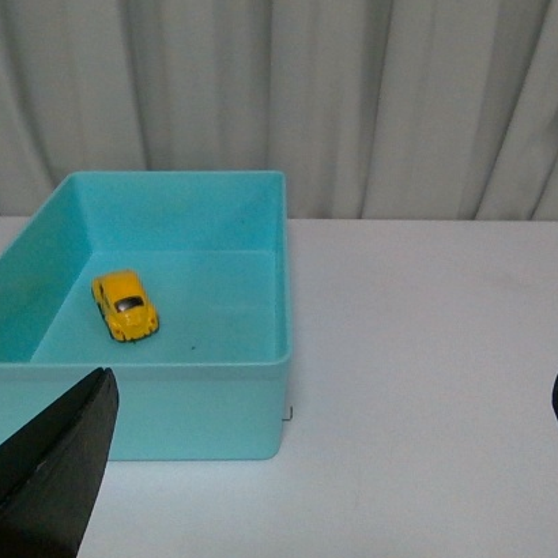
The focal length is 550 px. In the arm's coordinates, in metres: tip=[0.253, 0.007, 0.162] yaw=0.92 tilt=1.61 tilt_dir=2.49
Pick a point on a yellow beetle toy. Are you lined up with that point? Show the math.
Yellow beetle toy: at (124, 304)
Spot straight below the gripper: below the picture
Gap right in the picture ≈ -0.140 m
Gap up in the picture ≈ 0.332 m
Picture right, in the arm's axes = (cos(yaw), sin(yaw)) = (cos(0.92), sin(0.92)) = (0.606, 0.796)
Picture up, in the arm's axes = (-sin(yaw), cos(yaw)) = (-0.796, 0.606)
Move = gap right * picture right + gap up * picture up = -0.140 * (0.606, 0.796) + 0.332 * (-0.796, 0.606) = (-0.349, 0.090) m
New position = tip + move = (0.253, 0.007) + (-0.349, 0.090) = (-0.096, 0.097) m
Length of the move = sqrt((-0.349)^2 + 0.090^2) = 0.360 m
Lined up (within 0.02 m)? 0.360 >= 0.02, so no
